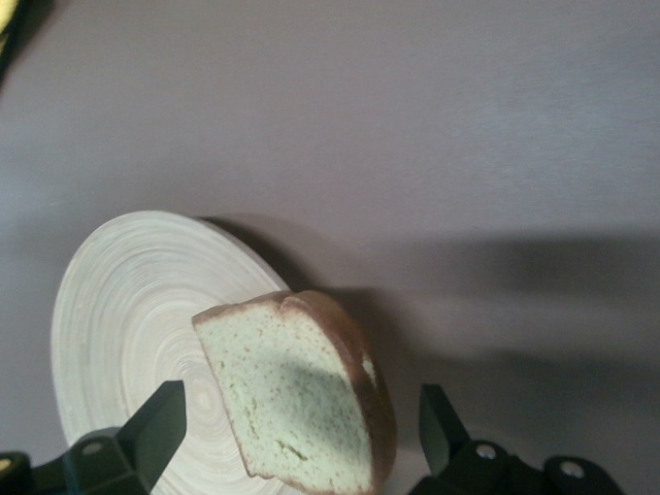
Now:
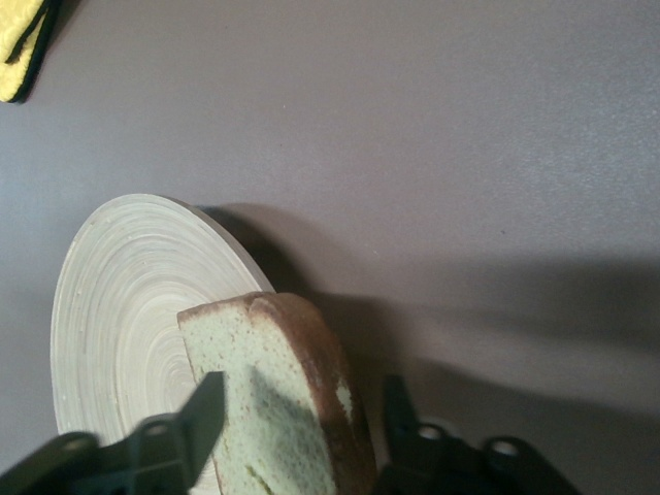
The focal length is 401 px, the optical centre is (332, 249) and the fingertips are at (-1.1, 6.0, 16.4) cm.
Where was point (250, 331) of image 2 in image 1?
[280, 325]
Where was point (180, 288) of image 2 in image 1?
[188, 294]
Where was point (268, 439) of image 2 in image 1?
[300, 412]
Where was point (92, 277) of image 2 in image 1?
[93, 291]
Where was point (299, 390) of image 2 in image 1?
[331, 367]
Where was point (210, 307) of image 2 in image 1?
[235, 308]
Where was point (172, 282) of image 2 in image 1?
[179, 289]
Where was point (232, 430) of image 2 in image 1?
[260, 412]
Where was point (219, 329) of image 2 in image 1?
[245, 326]
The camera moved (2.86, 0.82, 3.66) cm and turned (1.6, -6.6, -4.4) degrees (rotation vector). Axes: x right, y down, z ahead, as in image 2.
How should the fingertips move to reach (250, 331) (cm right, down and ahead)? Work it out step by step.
In image 1: (280, 325)
Lens distortion: small
Corrected for the turn = (280, 325) rotated by (-1.6, 6.6, 4.4) degrees = (320, 333)
Parallax in x = 320 - 250 = 70 px
Pixels from centre = 320 - 332 = -12 px
Depth = (focal length × move right - pixels from centre × move ahead) / parallax = (401 × 2.86 - (-12) × 3.66) / 70 = (1146.86 - (-43.92)) / 70 = 1190.78 / 70 = 17.0 cm
Right of the camera = (x - centre x) × depth / focal length = (250 - 332) × 17.0 / 401 = -3.5 cm
Down from the camera = (y - centre y) × depth / focal length = (331 - 249) × 17.0 / 401 = 3.5 cm
Offset = (right, down, depth) - fingertips = (-3.5, 3.5, 17.0) - (-1.1, 6.0, 16.4) = (-2.4, -2.5, 0.6) cm
Would closing now pinch that exact spot? no
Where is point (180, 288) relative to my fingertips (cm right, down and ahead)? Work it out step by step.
In image 1: (188, 294)
Lens distortion: small
Corrected for the turn = (188, 294) rotated by (-1.6, 6.6, 4.4) degrees = (235, 295)
Parallax in x = 235 - 180 = 55 px
Pixels from centre = 235 - 332 = -97 px
Depth = (focal length × move right - pixels from centre × move ahead) / parallax = (401 × 2.86 - (-97) × 3.66) / 55 = (1146.86 - (-355.02)) / 55 = 1501.88 / 55 = 27.3 cm
Right of the camera = (x - centre x) × depth / focal length = (180 - 332) × 27.3 / 401 = -10.3 cm
Down from the camera = (y - centre y) × depth / focal length = (288 - 249) × 27.3 / 401 = 2.7 cm
Offset = (right, down, depth) - fingertips = (-10.3, 2.7, 27.3) - (-1.1, 6.0, 16.4) = (-9.2, -3.3, 10.9) cm
Would closing now pinch that exact spot? no
